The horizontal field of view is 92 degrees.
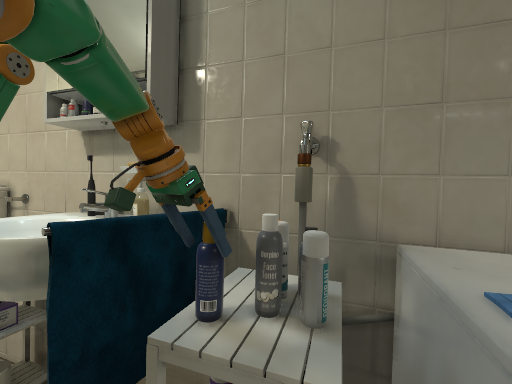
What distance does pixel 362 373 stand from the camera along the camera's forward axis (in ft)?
2.495

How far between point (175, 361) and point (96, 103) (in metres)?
0.363

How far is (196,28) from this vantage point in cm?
94.4

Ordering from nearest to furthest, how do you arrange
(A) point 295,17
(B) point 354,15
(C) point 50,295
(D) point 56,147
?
(C) point 50,295 < (B) point 354,15 < (A) point 295,17 < (D) point 56,147

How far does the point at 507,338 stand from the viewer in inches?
9.75

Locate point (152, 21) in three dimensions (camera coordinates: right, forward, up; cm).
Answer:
(-35.0, 83.1, 57.7)

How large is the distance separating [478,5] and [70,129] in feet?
5.204

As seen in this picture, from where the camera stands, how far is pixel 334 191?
30.81 inches

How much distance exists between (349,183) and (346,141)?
0.433ft

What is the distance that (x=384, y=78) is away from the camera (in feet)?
2.412

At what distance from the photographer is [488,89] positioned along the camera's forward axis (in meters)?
0.653

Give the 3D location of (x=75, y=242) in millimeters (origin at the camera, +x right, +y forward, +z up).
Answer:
(-360, 490, -101)

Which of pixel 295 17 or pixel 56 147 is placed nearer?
pixel 295 17

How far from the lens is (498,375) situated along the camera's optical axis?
23.9 centimetres

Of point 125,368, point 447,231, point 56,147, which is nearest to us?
point 125,368

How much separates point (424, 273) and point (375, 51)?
0.643m

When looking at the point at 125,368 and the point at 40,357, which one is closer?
the point at 125,368

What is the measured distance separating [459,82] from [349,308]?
72.3 centimetres

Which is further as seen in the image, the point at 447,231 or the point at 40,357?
the point at 40,357

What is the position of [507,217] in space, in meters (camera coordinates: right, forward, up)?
(0.658, 0.643, -0.067)

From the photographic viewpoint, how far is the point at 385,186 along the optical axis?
73.6 cm

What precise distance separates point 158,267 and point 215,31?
849 mm

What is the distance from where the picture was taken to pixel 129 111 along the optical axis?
272mm
